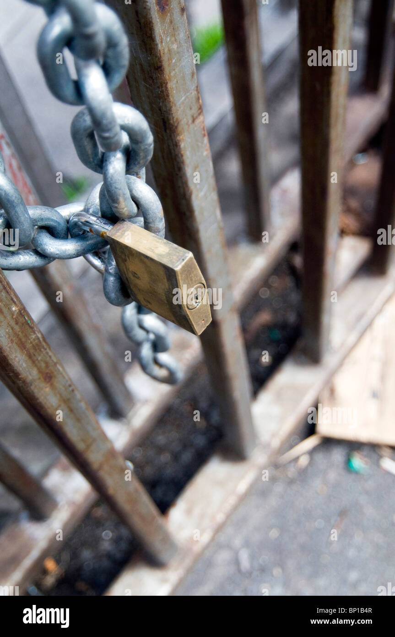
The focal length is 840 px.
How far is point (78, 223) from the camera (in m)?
0.361
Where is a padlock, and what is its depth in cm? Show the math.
Location: (161, 276)
Endpoints: (114, 225), (207, 325)
Size in pixels = sqrt((207 - 114)^2 + (325 - 225)^2) = 137 px
Physical size ≈ 5.8 cm
Depth = focal length * physical size / size in pixels = 840 * 5.8 / 137 = 35.6 cm
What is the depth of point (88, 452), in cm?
45.0
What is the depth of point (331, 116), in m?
0.486
